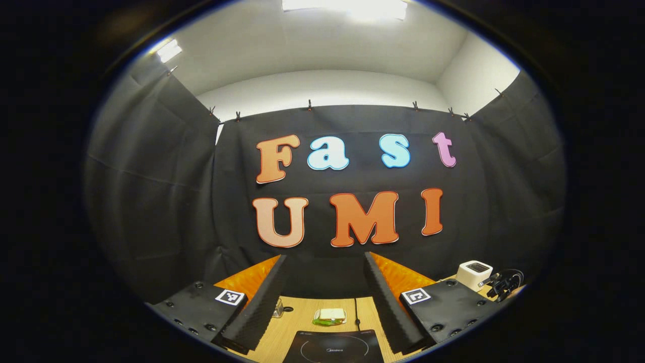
Along the optical axis, what's the offset from the point at <448, 162> to the point at <318, 77>? In m, please.

1.013 m

Along the optical axis, what's the offset from the point at <329, 234> to the point at <437, 99>? In m, please.

0.857 m

Along the optical axis, what's the offset from the point at <350, 157> to the point at <280, 67>? In m, please.

0.926 m

Measure how far the point at <448, 162> and the point at <437, 99> are from each other. In m, please.

1.786 m

